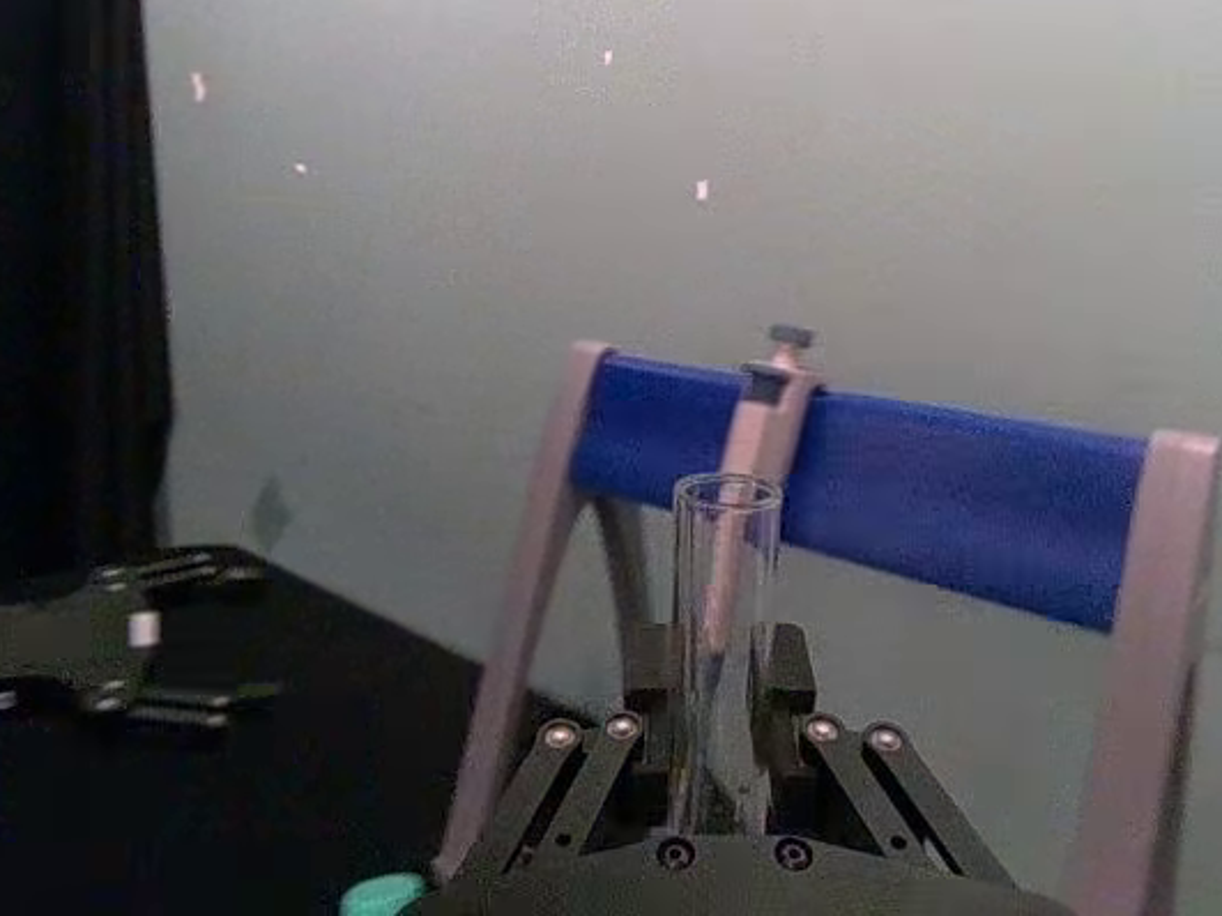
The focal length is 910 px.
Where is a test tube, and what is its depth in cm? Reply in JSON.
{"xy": [728, 514], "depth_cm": 14.1}
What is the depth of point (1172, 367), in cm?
40.4
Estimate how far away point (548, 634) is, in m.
0.651
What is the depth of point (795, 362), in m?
0.380
